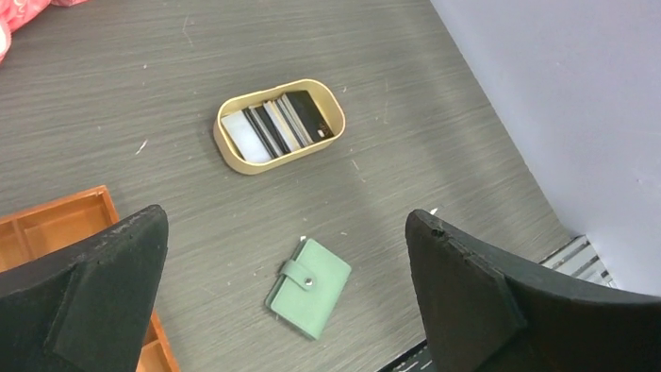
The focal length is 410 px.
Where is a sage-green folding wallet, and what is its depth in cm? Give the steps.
Position in the image: (313, 278)
Opposite edges: (290, 323), (327, 249)
Size in pixels = sqrt((327 - 290)^2 + (323 - 249)^2) = 83 px
Physical size: about 10.3 cm
Depth = focal length * physical size / size in pixels = 410 * 10.3 / 83 = 50.9 cm
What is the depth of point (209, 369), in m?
0.449
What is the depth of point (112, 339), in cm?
10.2
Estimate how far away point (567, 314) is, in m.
0.062
